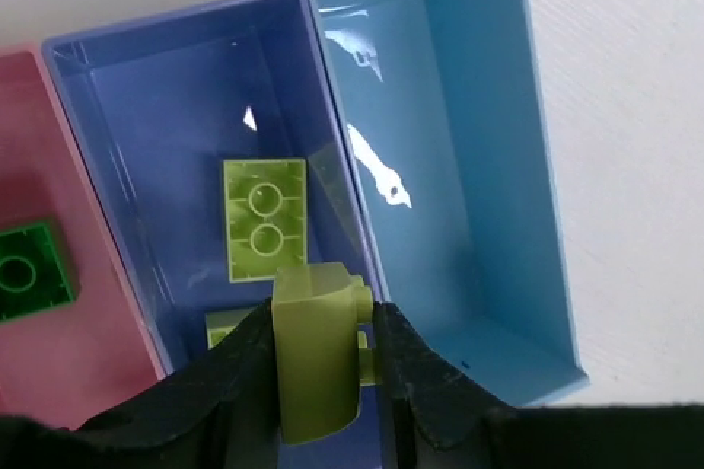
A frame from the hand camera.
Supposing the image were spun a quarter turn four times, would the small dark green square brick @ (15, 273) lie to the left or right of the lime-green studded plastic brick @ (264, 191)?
Left.
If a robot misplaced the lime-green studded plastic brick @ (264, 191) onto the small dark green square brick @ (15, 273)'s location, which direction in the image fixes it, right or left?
Right.
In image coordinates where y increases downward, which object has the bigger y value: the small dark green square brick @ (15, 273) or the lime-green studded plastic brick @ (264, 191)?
The small dark green square brick.
